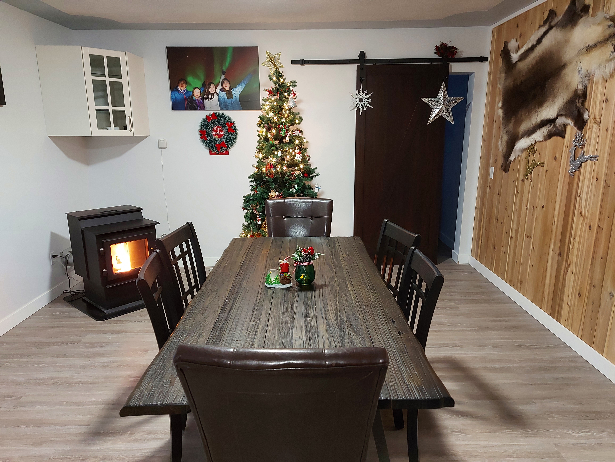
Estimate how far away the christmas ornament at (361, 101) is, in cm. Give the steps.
Edge pixels: (361, 84), (361, 114)
Actual size ≈ 30.4 cm
Apparent size = 114 − 84 = 30 px
Focal length ≈ 430 px
Distance from the camera = focal length × actual size ÷ apparent size = 430 × 30.4 ÷ 30 = 435.7 cm
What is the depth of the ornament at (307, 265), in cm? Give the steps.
Edge pixels: (308, 247), (308, 284)
Actual size ≈ 18.5 cm
Apparent size = 284 − 247 = 37 px
Distance from the camera = focal length × actual size ÷ apparent size = 430 × 18.5 ÷ 37 = 215.0 cm
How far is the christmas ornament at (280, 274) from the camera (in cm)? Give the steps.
Edge pixels: (279, 259), (279, 288)
Actual size ≈ 14.3 cm
Apparent size = 288 − 259 = 29 px
Distance from the camera = focal length × actual size ÷ apparent size = 430 × 14.3 ÷ 29 = 212.0 cm
